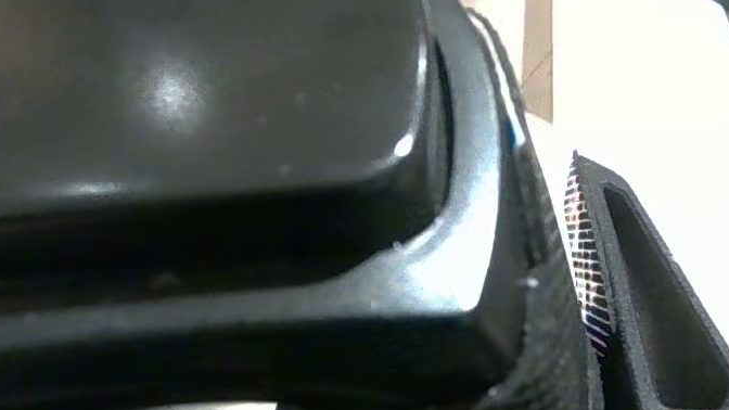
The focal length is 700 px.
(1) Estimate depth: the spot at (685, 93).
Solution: Maybe 63.2 centimetres.
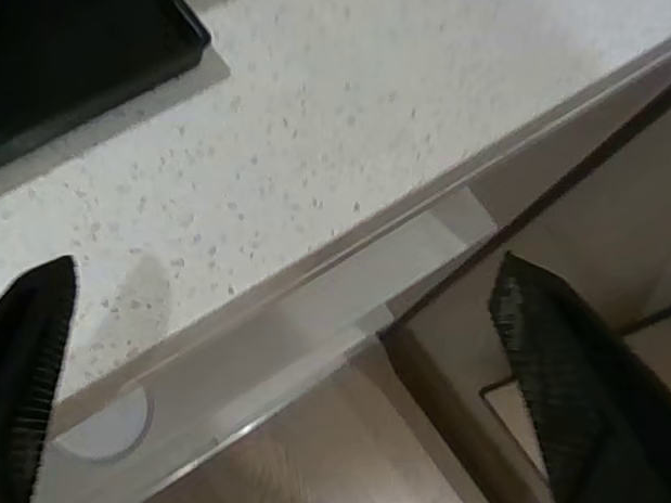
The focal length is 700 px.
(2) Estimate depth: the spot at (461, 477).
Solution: Maybe 113.2 centimetres.
